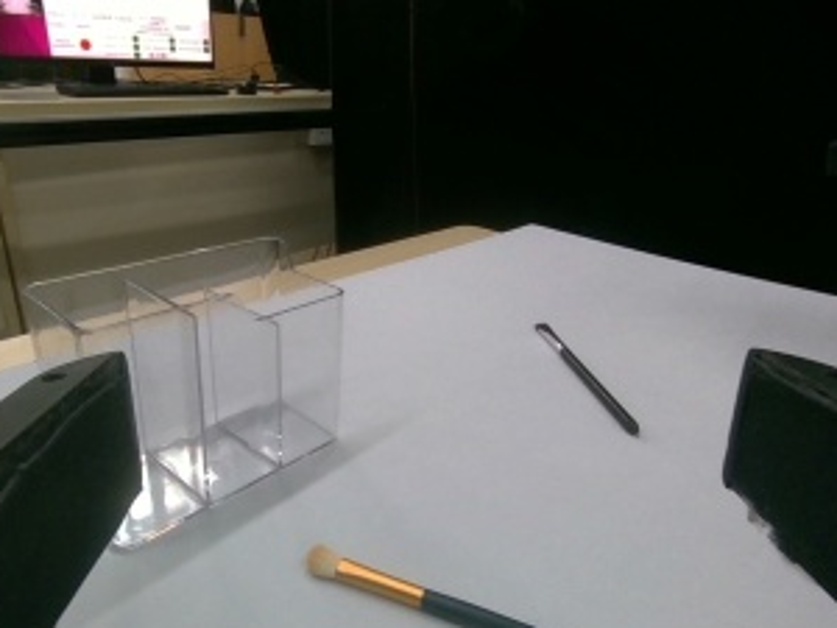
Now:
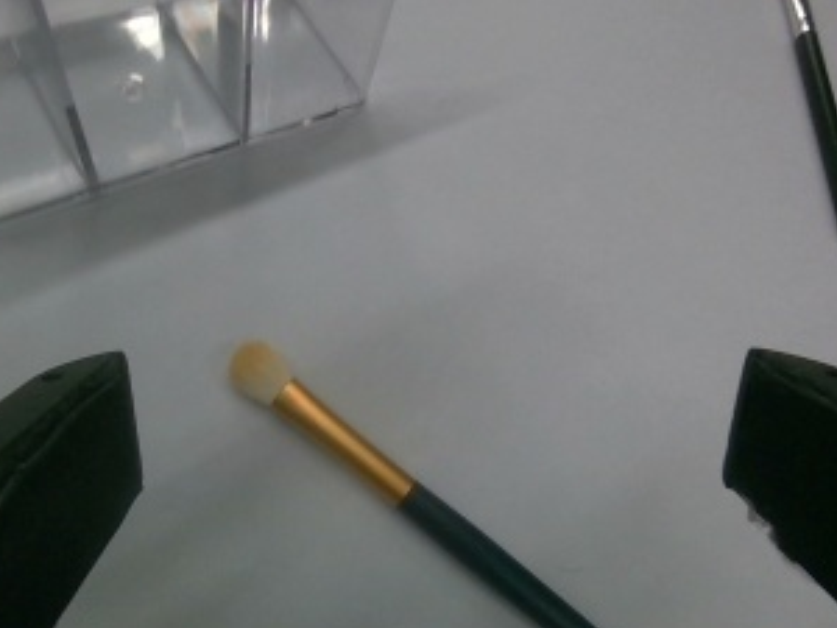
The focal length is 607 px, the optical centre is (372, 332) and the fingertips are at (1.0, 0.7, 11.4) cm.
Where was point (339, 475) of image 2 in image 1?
[380, 601]
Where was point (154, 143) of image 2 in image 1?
[234, 482]
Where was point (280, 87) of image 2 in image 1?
[290, 443]
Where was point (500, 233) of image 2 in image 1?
[432, 476]
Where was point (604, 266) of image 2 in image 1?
[496, 477]
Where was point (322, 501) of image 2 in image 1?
[373, 617]
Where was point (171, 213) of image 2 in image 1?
[250, 511]
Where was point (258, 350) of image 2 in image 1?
[319, 548]
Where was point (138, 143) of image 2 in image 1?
[227, 480]
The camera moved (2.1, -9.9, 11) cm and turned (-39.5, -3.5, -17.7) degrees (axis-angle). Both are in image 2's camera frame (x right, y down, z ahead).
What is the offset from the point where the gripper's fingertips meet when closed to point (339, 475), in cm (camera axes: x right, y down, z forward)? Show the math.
Same point in image 1: (380, 601)
Lens distortion: small
Corrected for the turn = (380, 601) rotated by (39.5, 3.5, 17.7) degrees = (403, 165)
Shift in y = 165 - 475 = -310 px
Pixels from centre = 165 - 332 = -167 px
Depth = (focal length * move down - pixels from centre * move ahead) / shift = (607 * (-9.9) - (-167) * 11) / (-310) = (-6009.3 - (-1837)) / (-310) = -4172.3 / (-310) = 13.5 cm
Right of the camera = (x - centre x) * depth / focal length = (339 - 372) * 13.5 / 607 = -0.7 cm
Down from the camera = (y - centre y) * depth / focal length = (475 - 332) * 13.5 / 607 = 3.2 cm
From the fingertips = (right, down, depth) - fingertips = (-0.7, 3.2, 13.5) - (1.0, 0.7, 11.4) = (-1.7, 2.5, 2.1) cm
Between the fingers? no
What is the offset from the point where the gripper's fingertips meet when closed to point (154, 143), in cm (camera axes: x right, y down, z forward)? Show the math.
Same point in image 1: (234, 482)
Lens distortion: small
Corrected for the turn = (234, 482) rotated by (39.5, 3.5, 17.7) degrees = (290, -2)
Shift in y = -2 - 143 = -145 px
Pixels from centre = -2 - 332 = -334 px
Depth = (focal length * move down - pixels from centre * move ahead) / shift = (607 * (-9.9) - (-334) * 11) / (-145) = (-6009.3 - (-3674)) / (-145) = -2335.3 / (-145) = 16.1 cm
Right of the camera = (x - centre x) * depth / focal length = (154 - 372) * 16.1 / 607 = -5.8 cm
Down from the camera = (y - centre y) * depth / focal length = (143 - 332) * 16.1 / 607 = -5.0 cm
From the fingertips = (right, down, depth) - fingertips = (-5.8, -5.0, 16.1) - (1.0, 0.7, 11.4) = (-6.8, -5.7, 4.7) cm
Between the fingers? no
